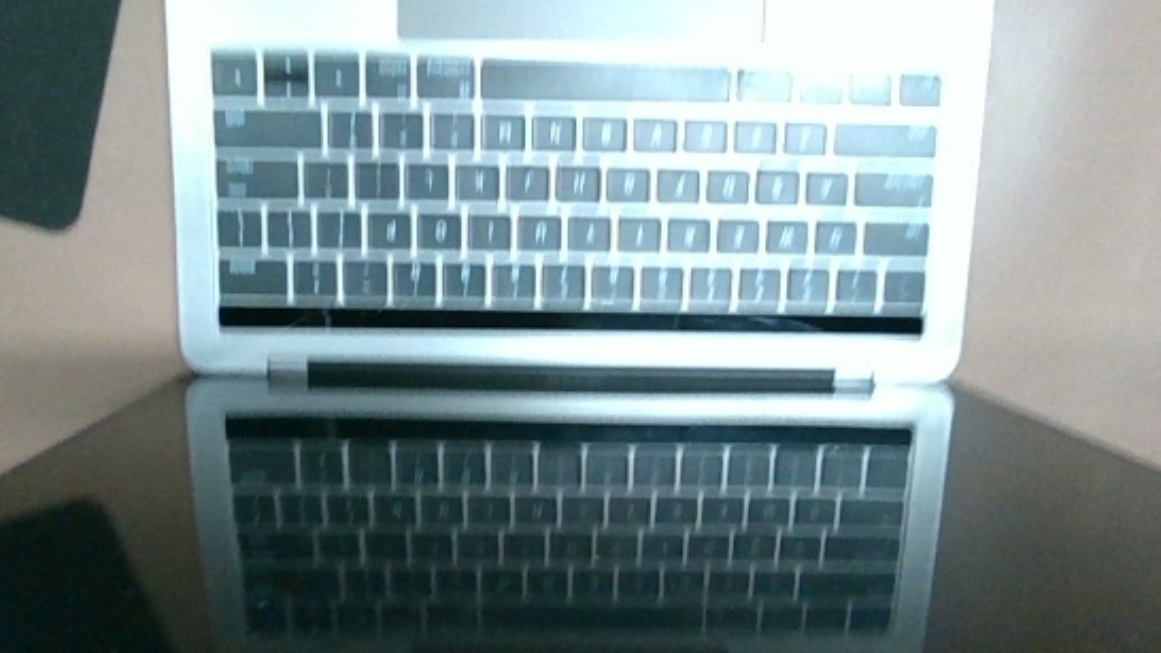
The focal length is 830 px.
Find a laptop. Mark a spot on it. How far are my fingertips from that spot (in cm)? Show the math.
Where the fingertips would meet: pixel (463, 648), depth ≈ 16.4 cm
Laptop: pixel (585, 103), depth ≈ 30.4 cm
Forward = object depth − fingertip depth = 30.4 − 16.4 = 14.0 cm
Right of the fingertips ≈ 3.7 cm
Down from the fingertips ≈ -14.8 cm
Straight-line distance = √(forward² + right² + down²) = √(14.0² + 3.7² + (-14.8)²) = 20.7 cm
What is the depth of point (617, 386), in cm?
31.8
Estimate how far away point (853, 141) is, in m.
0.307
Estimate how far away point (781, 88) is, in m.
0.304
